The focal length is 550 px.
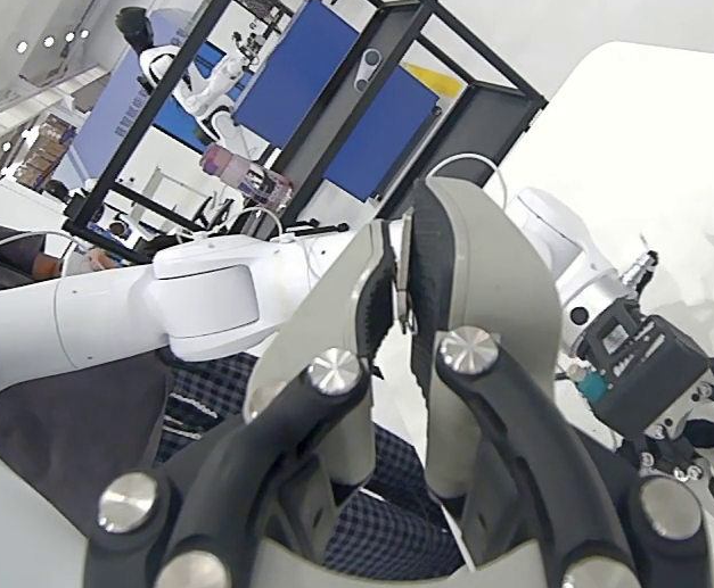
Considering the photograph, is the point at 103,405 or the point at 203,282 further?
the point at 103,405

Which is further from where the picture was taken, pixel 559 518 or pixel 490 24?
pixel 490 24

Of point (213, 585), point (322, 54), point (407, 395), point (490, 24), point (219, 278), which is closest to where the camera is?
point (213, 585)

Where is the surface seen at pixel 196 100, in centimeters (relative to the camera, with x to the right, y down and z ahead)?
(-69.4, -80.9, 227.6)

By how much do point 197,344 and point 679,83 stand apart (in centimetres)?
60.9

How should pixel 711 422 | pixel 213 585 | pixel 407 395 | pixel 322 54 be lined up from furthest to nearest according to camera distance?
pixel 322 54, pixel 407 395, pixel 711 422, pixel 213 585

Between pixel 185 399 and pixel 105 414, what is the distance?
0.389 feet

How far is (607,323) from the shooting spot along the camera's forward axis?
14.08 inches

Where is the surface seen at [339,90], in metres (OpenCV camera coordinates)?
(-0.054, -0.475, 1.241)

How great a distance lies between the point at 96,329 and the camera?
536 mm

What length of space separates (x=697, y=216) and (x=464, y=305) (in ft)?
1.690

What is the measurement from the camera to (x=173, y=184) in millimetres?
3869

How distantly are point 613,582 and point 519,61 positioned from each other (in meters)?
2.447

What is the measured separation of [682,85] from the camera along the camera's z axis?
0.578 meters

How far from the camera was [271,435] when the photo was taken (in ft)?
0.268

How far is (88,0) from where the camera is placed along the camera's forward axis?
5813 mm

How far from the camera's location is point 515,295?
100mm

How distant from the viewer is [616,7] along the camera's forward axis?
1.774 meters

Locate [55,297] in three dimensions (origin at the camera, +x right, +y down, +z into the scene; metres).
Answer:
(-0.283, 0.002, 0.537)

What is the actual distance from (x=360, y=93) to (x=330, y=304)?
3.375ft

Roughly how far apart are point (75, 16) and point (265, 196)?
20.244ft

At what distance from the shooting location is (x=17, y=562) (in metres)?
0.391

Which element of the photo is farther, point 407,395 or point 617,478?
point 407,395
